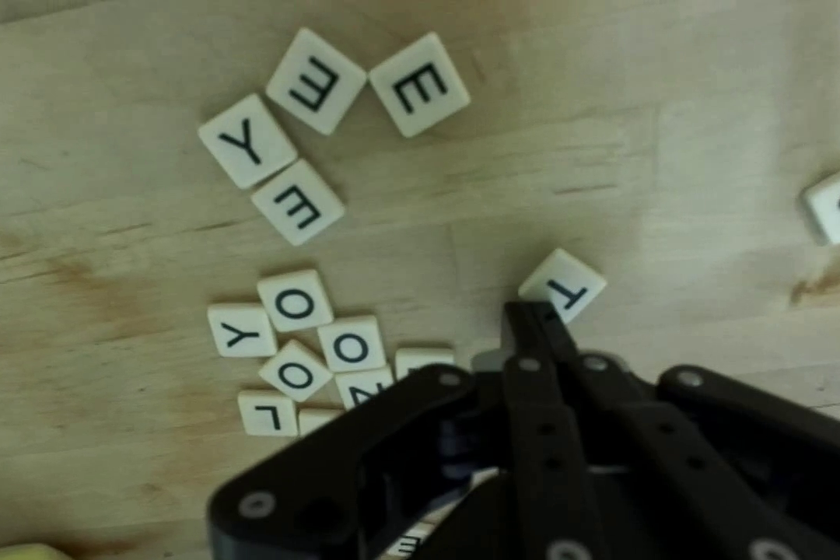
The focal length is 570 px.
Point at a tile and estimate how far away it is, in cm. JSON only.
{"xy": [416, 82], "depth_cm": 13.6}
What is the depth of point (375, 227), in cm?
16.2
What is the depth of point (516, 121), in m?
0.144
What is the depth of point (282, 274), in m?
0.171
